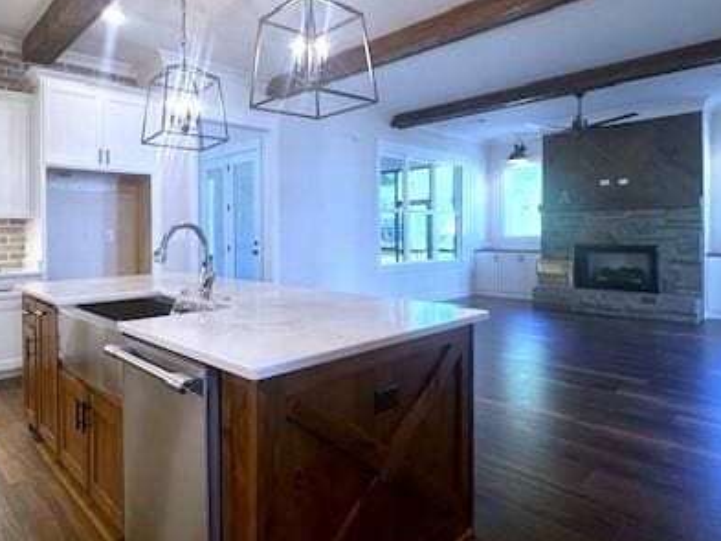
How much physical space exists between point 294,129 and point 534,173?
463cm

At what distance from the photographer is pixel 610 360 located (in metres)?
4.82

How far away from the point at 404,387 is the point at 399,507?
1.35 ft

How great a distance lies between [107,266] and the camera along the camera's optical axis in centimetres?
475

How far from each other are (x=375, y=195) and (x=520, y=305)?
2.90 meters

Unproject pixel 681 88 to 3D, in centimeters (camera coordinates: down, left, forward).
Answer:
(-216, -375, 611)

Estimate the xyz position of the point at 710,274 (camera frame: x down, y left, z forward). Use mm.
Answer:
(16, -4428, 6813)

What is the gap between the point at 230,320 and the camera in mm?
1892

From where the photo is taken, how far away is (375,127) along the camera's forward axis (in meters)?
6.92

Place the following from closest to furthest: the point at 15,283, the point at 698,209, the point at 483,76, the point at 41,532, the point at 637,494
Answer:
the point at 41,532, the point at 637,494, the point at 15,283, the point at 483,76, the point at 698,209

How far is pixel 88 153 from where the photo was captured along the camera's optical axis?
4.09 m

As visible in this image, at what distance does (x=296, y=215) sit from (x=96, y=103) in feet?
8.03

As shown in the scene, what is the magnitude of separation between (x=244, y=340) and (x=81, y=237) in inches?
148

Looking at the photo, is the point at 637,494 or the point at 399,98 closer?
the point at 637,494

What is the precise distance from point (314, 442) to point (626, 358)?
4.24 metres

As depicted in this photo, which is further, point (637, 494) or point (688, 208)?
point (688, 208)

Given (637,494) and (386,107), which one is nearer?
(637,494)

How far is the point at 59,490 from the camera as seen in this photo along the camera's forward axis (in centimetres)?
240

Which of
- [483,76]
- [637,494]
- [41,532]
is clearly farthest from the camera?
[483,76]

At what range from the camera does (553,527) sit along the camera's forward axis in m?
2.24

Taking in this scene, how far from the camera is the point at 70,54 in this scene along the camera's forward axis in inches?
170

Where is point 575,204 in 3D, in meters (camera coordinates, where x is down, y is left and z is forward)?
(-0.98, -3.07, 7.54)

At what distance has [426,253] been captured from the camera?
8143mm
